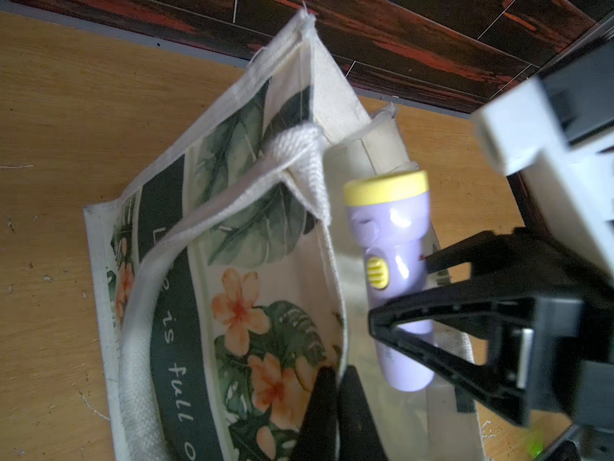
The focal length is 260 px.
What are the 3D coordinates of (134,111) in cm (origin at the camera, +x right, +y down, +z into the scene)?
(-22.5, -14.6, 36.4)

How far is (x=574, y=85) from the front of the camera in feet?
0.286

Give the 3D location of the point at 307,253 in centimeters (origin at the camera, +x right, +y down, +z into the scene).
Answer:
(0.1, 0.9, 10.1)

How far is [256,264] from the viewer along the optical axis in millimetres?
122

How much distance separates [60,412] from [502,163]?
14.74 inches

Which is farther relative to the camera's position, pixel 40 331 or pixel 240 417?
pixel 40 331

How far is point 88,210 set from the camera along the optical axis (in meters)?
0.305

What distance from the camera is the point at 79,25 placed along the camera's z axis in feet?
1.231

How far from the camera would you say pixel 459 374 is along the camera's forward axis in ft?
0.351

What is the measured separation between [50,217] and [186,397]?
255 millimetres

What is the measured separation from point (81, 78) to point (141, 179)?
25.0 centimetres

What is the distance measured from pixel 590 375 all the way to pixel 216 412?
0.166 m

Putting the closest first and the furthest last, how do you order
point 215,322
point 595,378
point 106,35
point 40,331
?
point 595,378 → point 215,322 → point 40,331 → point 106,35

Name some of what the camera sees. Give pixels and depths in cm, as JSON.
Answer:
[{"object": "tote bag", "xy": [243, 239], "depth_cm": 12.7}, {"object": "lilac flashlight", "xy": [390, 247], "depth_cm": 13.7}]

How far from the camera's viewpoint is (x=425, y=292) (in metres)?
0.131

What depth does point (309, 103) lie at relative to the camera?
10.4 centimetres

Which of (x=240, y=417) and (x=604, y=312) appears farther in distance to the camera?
(x=240, y=417)

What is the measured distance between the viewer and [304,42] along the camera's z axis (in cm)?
11.1
